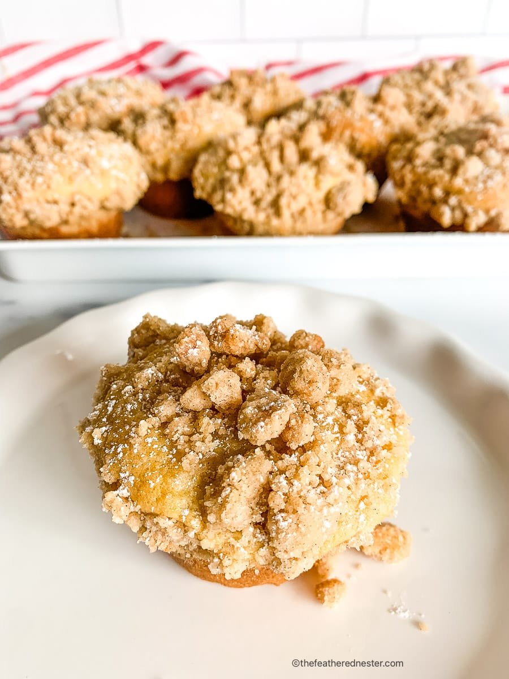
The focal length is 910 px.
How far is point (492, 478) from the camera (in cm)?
26.1
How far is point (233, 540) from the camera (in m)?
0.217
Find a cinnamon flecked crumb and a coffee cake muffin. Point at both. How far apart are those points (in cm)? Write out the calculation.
Cinnamon flecked crumb: at (389, 544), depth ≈ 24.3 cm
Coffee cake muffin: at (244, 448), depth ≈ 22.1 cm
Gap in the image plane ≈ 4.8 cm
Depth gap = 24.3 - 22.1 = 2.2 cm
Total distance = √(gap in the image plane² + depth gap²) = √(4.8² + 2.2²) = 5.3 cm
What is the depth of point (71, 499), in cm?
25.9
